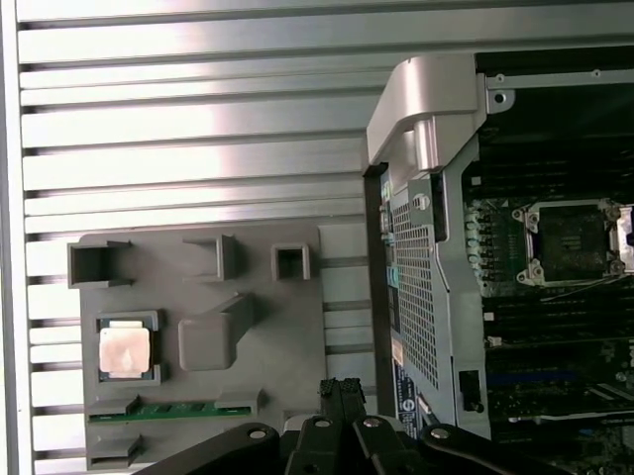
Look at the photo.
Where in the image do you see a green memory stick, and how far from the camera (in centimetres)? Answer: column 173, row 408, 34.1 centimetres
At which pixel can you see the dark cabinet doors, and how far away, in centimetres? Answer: No dark cabinet doors in this image
